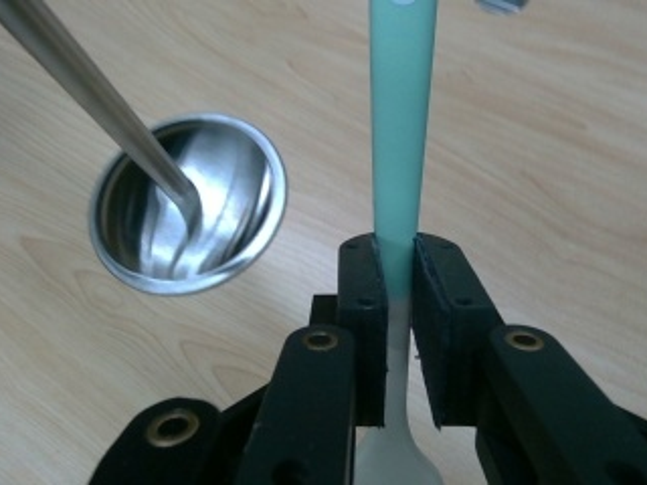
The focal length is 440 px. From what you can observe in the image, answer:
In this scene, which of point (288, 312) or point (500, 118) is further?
point (500, 118)

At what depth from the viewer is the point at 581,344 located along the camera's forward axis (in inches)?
10.08

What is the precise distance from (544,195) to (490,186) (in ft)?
0.123

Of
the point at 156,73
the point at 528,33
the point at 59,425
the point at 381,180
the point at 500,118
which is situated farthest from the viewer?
the point at 156,73

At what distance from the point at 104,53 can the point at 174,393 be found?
0.998 ft

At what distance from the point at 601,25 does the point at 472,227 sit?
0.217 meters

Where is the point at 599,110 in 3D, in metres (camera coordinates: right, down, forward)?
(0.208, -0.100, 0.314)

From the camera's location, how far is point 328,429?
53mm

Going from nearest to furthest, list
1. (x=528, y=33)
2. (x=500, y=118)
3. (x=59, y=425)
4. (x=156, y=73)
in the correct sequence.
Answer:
(x=59, y=425), (x=500, y=118), (x=528, y=33), (x=156, y=73)

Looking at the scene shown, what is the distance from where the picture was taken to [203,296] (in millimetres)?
303

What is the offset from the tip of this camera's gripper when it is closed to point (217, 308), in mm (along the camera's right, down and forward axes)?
(-87, 37, 187)

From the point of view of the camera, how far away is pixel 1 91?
0.401 meters

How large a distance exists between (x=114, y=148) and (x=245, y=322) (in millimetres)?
185

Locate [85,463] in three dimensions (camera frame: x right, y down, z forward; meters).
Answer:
(-0.142, 0.133, 0.274)

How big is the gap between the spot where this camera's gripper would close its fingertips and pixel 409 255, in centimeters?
1.1

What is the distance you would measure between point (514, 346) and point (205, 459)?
1.84 inches

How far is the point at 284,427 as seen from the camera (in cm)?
5.4

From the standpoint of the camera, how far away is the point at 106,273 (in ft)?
1.050

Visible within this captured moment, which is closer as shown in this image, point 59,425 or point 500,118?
point 59,425

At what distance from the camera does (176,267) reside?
1.024 ft

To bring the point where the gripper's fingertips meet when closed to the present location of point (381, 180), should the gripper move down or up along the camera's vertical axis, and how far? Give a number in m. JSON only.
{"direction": "up", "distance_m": 0.019}

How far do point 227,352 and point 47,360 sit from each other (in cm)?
12.1

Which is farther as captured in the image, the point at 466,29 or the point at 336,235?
the point at 466,29

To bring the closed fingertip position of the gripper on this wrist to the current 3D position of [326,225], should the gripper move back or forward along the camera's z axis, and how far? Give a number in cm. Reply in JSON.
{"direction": "forward", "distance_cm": 19.8}

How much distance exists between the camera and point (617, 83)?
12.59 inches

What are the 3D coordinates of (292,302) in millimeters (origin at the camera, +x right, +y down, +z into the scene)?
(-20, 39, 292)

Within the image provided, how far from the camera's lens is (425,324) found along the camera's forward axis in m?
0.089
